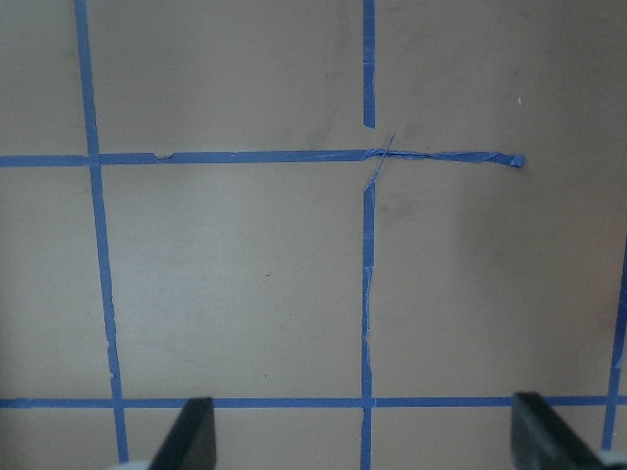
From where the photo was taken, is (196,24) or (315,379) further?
(315,379)

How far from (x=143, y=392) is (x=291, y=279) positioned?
0.611 ft

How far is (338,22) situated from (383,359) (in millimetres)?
306

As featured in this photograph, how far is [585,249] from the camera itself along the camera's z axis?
0.439 metres

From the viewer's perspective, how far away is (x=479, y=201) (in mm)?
433

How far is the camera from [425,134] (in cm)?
42.3

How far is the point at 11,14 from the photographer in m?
0.415

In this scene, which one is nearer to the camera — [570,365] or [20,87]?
[20,87]

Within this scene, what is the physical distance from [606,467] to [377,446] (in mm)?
410

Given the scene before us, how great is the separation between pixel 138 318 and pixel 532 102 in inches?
15.98

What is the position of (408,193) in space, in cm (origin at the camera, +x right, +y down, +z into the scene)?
(8.4, -3.7, 43.4)

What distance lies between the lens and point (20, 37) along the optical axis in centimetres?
41.9

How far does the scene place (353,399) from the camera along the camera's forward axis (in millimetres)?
476

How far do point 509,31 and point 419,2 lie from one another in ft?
0.258

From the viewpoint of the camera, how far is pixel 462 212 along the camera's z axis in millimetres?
436

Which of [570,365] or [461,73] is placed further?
[570,365]

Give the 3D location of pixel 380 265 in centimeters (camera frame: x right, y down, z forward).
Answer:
(6.2, 2.8, 44.8)

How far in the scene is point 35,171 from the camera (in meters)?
0.442

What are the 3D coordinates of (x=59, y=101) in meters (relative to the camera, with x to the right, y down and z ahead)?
(-0.221, -0.116, 0.429)

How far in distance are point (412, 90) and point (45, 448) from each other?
0.499m

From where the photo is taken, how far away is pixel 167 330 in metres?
0.468
